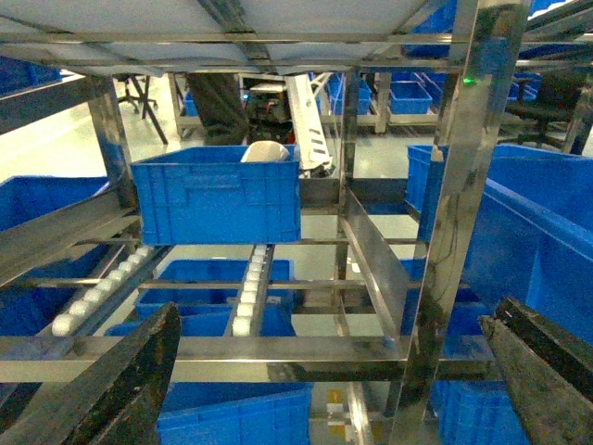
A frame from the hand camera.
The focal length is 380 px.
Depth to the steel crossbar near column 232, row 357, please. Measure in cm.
44.5 centimeters

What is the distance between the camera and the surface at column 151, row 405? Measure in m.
0.084 meters

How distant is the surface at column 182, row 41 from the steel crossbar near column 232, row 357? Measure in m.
0.408 meters

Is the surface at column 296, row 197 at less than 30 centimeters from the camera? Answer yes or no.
no

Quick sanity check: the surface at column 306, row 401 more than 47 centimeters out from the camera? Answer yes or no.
yes

